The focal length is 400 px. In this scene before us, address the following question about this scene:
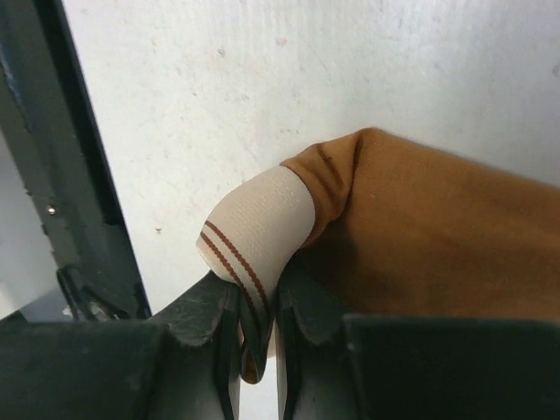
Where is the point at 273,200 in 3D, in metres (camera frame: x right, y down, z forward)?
(-0.002, -0.003, 0.110)

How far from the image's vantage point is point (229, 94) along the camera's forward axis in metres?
0.15

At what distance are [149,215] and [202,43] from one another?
4.66 inches

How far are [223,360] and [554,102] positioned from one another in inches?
3.51

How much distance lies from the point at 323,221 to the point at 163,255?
149mm

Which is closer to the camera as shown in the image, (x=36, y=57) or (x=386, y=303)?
(x=386, y=303)

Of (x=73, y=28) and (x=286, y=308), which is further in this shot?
(x=73, y=28)

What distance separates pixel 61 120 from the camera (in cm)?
25.0

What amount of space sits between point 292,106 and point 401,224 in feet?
0.17

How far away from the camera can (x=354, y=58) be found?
0.11m

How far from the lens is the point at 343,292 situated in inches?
5.35

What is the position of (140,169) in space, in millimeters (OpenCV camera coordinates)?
(-76, -22, 213)

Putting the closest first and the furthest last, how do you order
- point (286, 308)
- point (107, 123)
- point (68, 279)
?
point (286, 308) → point (107, 123) → point (68, 279)

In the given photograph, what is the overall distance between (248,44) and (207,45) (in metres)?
0.02

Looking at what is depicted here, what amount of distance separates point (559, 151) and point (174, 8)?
132 millimetres

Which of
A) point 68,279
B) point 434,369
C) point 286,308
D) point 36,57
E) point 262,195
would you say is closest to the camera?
point 434,369

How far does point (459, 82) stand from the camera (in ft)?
0.32

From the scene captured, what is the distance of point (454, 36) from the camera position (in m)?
0.09

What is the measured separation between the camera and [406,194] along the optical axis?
0.11 m

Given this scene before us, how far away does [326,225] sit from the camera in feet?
0.43

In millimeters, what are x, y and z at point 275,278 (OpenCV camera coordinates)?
(-1, 19, 109)

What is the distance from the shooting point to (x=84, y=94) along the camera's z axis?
0.23 m
